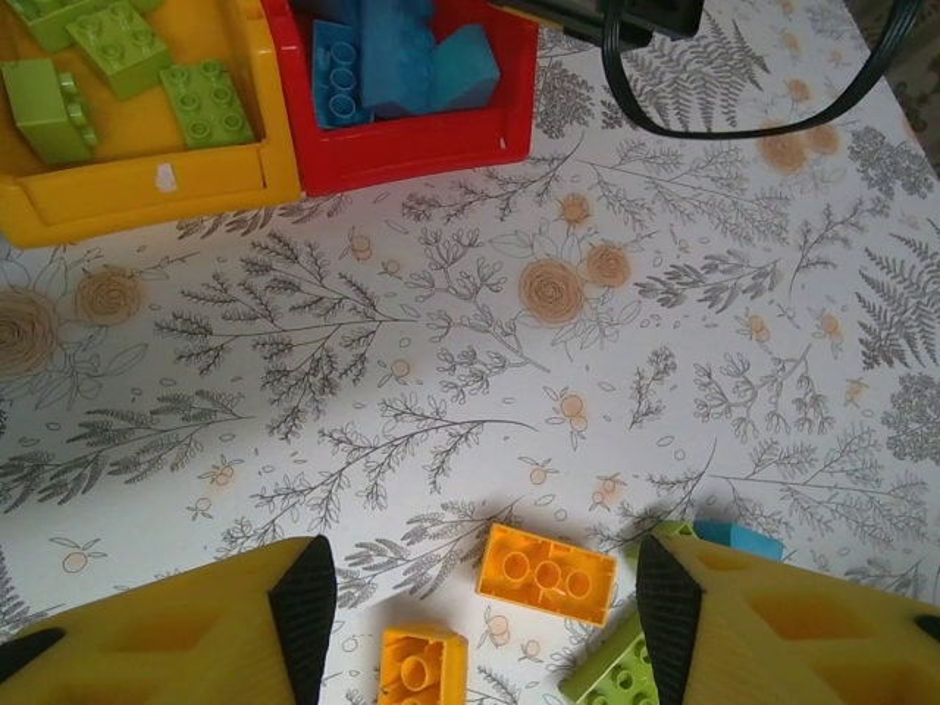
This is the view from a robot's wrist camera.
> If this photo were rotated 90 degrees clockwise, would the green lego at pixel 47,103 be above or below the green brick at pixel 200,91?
Above
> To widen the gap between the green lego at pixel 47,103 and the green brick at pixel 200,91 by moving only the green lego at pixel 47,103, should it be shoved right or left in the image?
Left
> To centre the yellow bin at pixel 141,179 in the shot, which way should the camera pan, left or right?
Left
